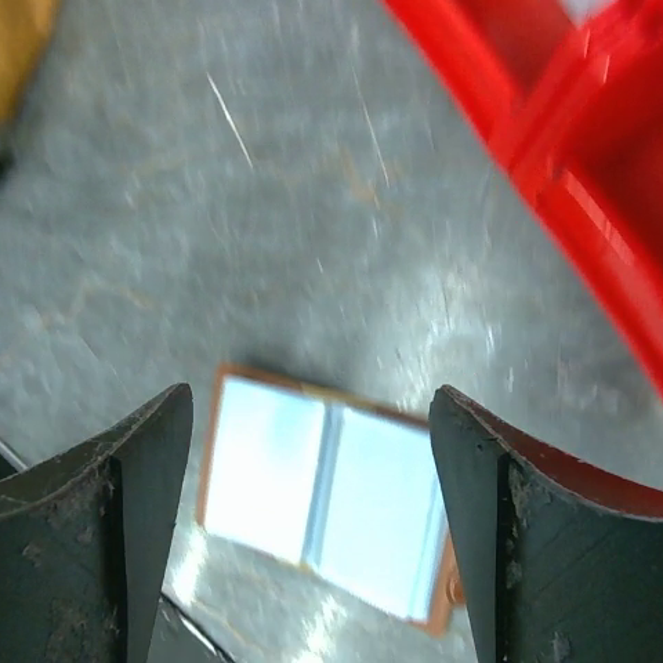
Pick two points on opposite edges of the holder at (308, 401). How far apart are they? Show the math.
Physical size ≈ 10.0 cm
Edges: (306, 566), (378, 403)
Apparent size = √((378 - 306)² + (566 - 403)²) = 178 px
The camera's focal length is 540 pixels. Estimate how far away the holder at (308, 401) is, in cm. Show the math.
Depth = focal length · physical size / apparent size = 540 · 10.0 / 178 = 30.3 cm
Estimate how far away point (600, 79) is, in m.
0.156
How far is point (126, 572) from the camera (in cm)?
9.7
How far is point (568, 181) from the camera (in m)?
0.190
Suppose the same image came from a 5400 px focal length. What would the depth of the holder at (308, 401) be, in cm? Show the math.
Depth = focal length · physical size / apparent size = 5400 · 10.0 / 178 = 303.4 cm
